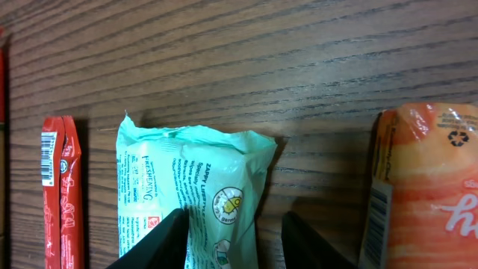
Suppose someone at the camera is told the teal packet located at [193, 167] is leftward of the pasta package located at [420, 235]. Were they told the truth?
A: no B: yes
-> B
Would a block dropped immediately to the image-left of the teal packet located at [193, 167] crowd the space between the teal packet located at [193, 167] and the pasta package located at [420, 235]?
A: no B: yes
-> A
